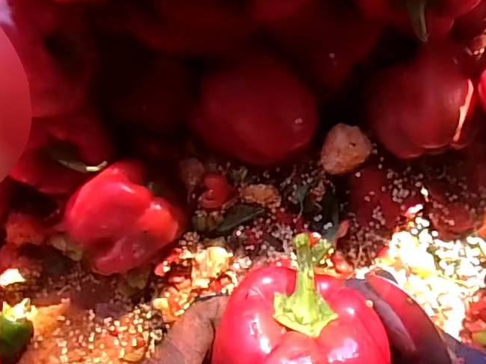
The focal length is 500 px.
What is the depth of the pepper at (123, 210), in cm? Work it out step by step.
Endpoints: (80, 248), (166, 183)
Actual size: about 9.5 cm
Apparent size = sqrt((166 - 80)^2 + (248 - 183)^2) = 108 px
Distance = focal length * actual size / apparent size = 500 * 9.5 / 108 = 44.0 cm
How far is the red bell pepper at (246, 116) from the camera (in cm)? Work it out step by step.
Endpoints: (192, 113), (318, 113)
Actual size: about 10.6 cm
Apparent size = 318 - 192 = 126 px
Distance = focal length * actual size / apparent size = 500 * 10.6 / 126 = 42.1 cm
